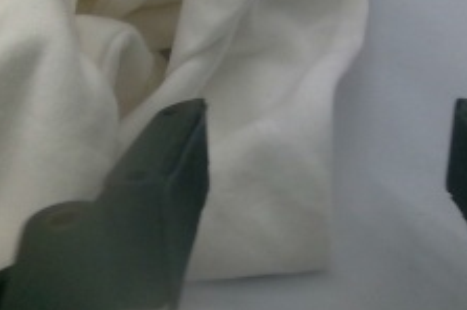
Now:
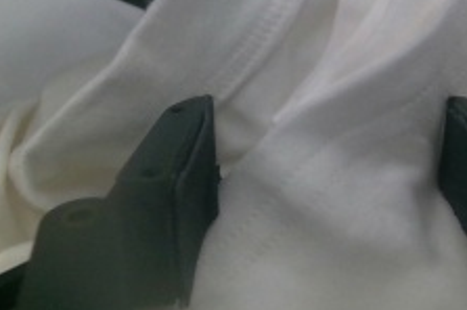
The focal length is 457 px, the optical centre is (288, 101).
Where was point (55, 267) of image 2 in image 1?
on the gripper
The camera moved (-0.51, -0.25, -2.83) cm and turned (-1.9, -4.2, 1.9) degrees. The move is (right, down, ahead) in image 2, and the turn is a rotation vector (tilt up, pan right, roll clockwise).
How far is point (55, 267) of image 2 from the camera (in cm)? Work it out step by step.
Same point in image 1: it moves with the camera, so can't triangulate
Estimated depth ~ 5.5 cm
